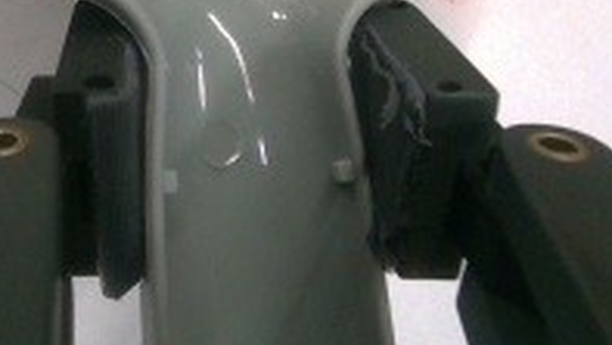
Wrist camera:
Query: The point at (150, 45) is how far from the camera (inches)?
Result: 3.4 inches.
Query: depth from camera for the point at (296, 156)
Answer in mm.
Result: 90 millimetres.
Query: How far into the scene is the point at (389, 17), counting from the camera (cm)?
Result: 9.8 centimetres.
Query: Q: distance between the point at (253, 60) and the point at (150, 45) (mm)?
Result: 15 millimetres.
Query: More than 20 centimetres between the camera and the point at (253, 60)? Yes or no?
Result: No.
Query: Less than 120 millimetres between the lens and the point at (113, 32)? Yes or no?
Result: Yes.
